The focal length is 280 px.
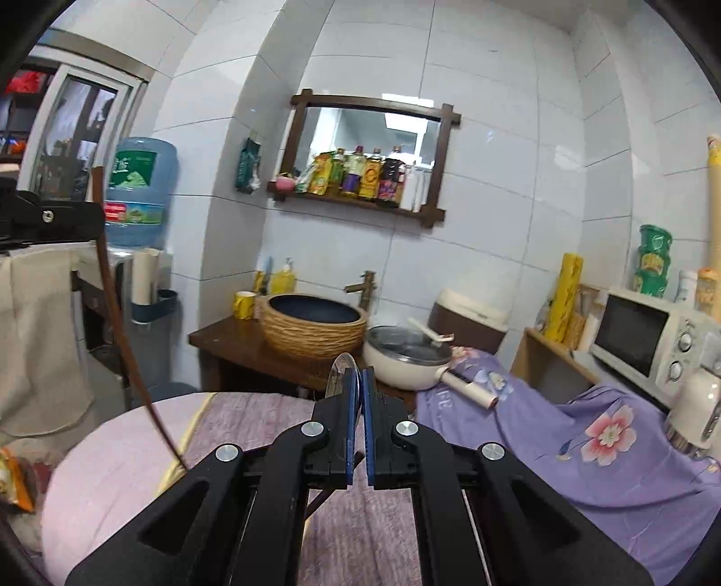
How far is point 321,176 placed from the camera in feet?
3.403

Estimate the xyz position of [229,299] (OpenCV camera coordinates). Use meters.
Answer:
(-0.546, -0.019, 1.063)

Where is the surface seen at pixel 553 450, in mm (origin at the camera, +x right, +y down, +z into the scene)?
(497, 377, 508)

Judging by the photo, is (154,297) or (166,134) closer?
(154,297)

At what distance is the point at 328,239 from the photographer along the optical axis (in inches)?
46.00

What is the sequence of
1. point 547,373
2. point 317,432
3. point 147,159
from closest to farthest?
point 317,432 < point 147,159 < point 547,373

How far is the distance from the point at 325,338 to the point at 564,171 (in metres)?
1.299

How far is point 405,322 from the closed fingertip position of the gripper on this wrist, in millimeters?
1073

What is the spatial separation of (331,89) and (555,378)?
1.656 metres

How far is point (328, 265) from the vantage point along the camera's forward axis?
1188 mm

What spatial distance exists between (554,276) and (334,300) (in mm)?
1003

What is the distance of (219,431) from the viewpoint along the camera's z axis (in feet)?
1.479

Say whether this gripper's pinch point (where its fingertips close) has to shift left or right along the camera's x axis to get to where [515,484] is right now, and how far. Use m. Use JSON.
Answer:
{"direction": "right", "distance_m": 0.039}

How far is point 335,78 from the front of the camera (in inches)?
39.69

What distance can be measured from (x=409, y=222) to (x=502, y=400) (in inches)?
30.45

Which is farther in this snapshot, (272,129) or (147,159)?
(272,129)

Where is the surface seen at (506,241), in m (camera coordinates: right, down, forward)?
(0.628, -0.268, 1.055)

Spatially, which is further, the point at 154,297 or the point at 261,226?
the point at 261,226

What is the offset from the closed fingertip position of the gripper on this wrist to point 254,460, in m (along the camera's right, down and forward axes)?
(-0.032, 0.009, -0.062)

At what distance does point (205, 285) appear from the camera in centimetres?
89.5

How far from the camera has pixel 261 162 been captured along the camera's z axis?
3.322 ft

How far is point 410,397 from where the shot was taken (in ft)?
2.532

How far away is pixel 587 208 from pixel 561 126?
43.7cm

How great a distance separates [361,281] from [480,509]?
1.137 m

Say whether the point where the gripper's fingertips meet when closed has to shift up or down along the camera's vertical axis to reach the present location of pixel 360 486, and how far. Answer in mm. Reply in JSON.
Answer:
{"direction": "down", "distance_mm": 284}

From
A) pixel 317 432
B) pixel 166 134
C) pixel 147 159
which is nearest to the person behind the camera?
pixel 317 432

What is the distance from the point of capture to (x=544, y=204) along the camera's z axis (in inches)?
38.94
